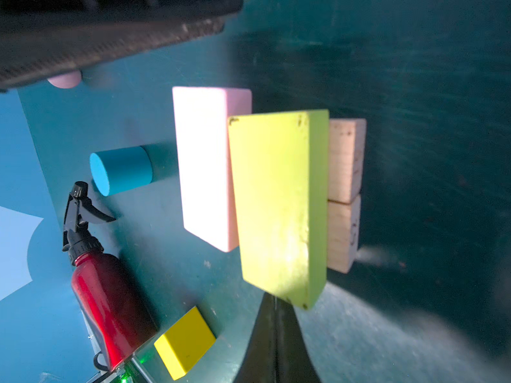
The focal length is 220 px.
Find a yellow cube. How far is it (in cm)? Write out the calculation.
Position in the image: (185, 342)
Edge pixels: (170, 327), (199, 359)
Size in the image = √((199 - 170)² + (359 - 327)²) = 43 px
Physical size ≈ 3.1 cm
Distance = focal length · physical size / size in the image = 220 · 3.1 / 43 = 15.9 cm
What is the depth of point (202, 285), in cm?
16.7
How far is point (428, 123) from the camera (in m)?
0.066
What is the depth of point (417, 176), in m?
0.070
